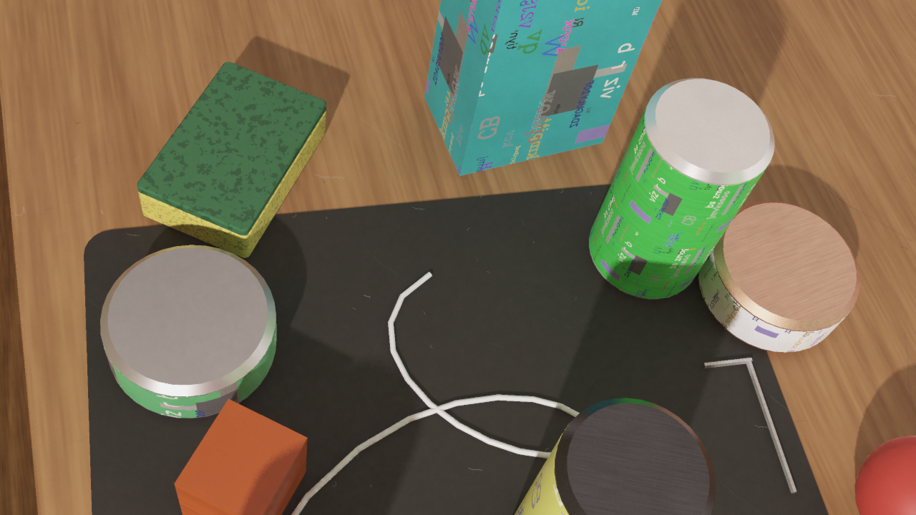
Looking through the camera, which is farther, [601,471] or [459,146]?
[459,146]

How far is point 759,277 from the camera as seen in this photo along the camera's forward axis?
583 mm

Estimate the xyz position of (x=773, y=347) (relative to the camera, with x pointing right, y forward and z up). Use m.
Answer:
(0.176, 0.592, -0.051)

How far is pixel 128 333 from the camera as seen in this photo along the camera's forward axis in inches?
20.24

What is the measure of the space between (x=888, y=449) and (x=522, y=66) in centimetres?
27.1

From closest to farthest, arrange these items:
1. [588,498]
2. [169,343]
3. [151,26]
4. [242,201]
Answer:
[588,498], [169,343], [242,201], [151,26]

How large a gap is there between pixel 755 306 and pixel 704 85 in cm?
12.6

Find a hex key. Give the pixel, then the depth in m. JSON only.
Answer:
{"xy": [764, 410], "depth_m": 0.577}

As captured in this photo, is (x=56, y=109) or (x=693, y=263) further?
(x=56, y=109)

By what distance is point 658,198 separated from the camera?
20.85 inches

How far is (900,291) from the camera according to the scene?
63.6 cm

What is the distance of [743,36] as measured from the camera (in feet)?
2.40

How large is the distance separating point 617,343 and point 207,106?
0.27 meters

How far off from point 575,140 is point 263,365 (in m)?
0.24

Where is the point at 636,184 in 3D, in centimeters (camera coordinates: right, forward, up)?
(9.1, 53.9, 3.7)

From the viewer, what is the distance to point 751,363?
0.59 m

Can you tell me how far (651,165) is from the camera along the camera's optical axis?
520 millimetres

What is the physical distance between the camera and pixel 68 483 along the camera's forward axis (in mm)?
509
